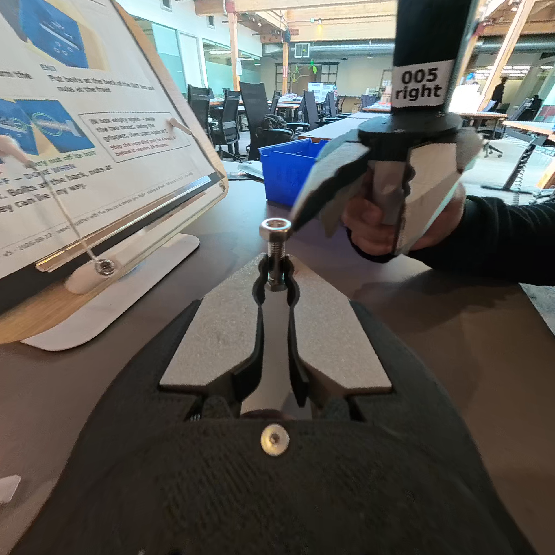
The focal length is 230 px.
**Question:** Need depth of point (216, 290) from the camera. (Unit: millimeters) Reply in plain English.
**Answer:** Close to 101 mm.

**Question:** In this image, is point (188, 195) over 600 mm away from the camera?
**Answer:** no

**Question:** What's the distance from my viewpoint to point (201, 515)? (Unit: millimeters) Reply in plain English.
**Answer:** Roughly 40 mm.

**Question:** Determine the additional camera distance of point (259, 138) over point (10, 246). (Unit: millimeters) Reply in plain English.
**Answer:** It's 1801 mm farther away.

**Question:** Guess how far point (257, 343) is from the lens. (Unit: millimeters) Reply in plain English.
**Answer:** Point (257, 343) sits about 77 mm away.

